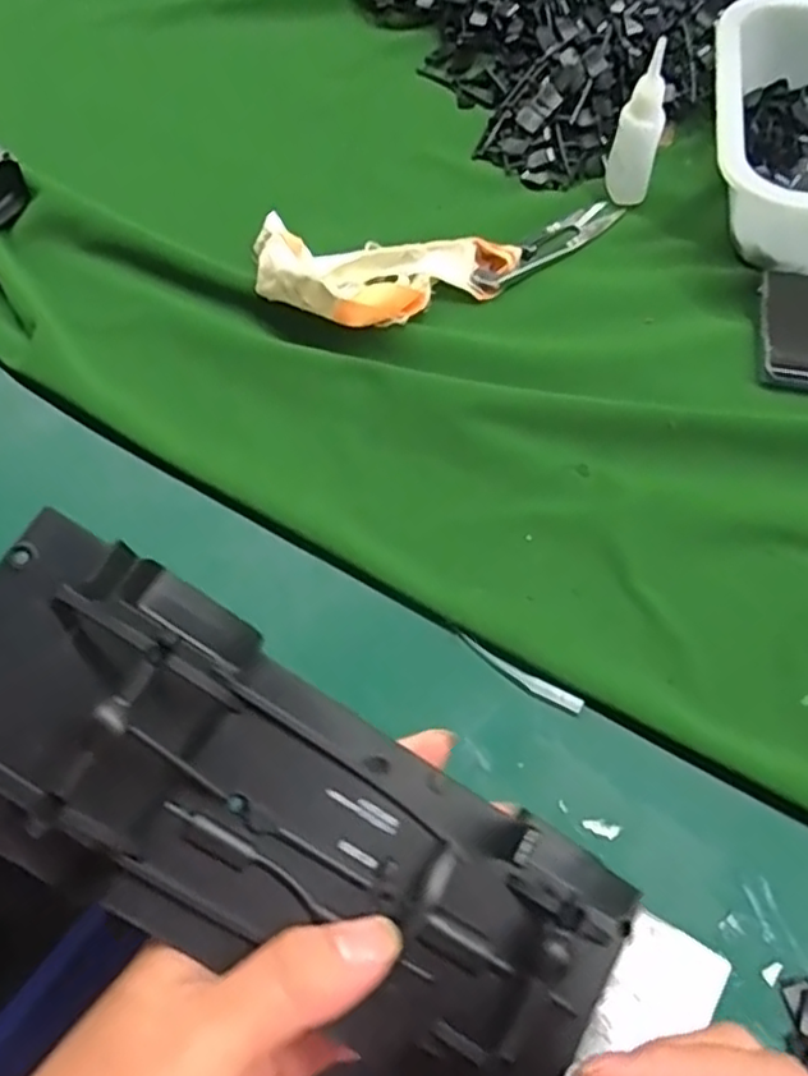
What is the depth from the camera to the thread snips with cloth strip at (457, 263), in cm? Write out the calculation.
Opposite edges: (254, 241), (606, 232)
Actual size across the line of sight ≈ 18.4 cm
Size in pixels = √((606 - 254)² + (241 - 232)²) = 352 px
Focal length ≈ 800 px
Distance = focal length × actual size / size in pixels = 800 × 18.4 / 352 = 41.8 cm
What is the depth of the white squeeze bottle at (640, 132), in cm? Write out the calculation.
Opposite edges: (664, 35), (619, 206)
Actual size across the line of sight ≈ 9.5 cm
Size in pixels = √((664 - 619)² + (206 - 35)²) = 177 px
Distance = focal length × actual size / size in pixels = 800 × 9.5 / 177 = 42.9 cm
